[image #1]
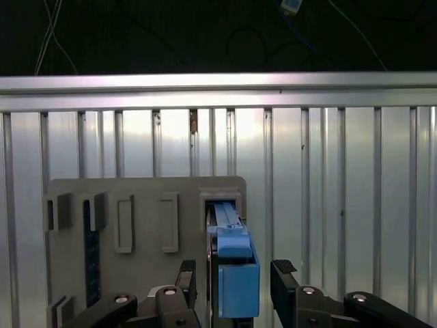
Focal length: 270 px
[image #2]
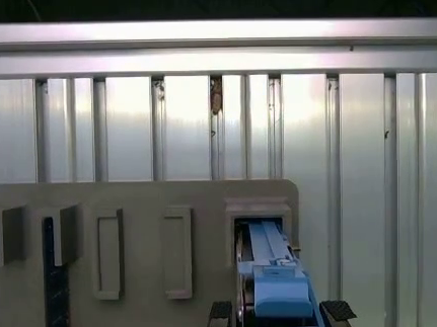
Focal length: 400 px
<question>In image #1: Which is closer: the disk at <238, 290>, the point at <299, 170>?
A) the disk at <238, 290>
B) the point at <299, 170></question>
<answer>A) the disk at <238, 290></answer>
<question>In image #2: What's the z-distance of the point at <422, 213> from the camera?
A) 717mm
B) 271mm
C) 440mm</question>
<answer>B) 271mm</answer>
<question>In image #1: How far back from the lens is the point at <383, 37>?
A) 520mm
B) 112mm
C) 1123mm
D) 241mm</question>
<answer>C) 1123mm</answer>
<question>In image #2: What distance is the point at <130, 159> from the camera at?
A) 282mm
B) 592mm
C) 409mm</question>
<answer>A) 282mm</answer>
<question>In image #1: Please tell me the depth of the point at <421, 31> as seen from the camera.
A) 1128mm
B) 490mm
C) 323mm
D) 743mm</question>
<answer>A) 1128mm</answer>
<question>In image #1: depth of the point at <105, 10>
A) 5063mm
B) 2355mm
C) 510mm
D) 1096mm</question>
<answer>D) 1096mm</answer>
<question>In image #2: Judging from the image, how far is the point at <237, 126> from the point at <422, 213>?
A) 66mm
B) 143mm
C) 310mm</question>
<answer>B) 143mm</answer>
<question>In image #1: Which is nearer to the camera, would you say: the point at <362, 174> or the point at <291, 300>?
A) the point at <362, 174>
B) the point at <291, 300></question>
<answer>B) the point at <291, 300></answer>
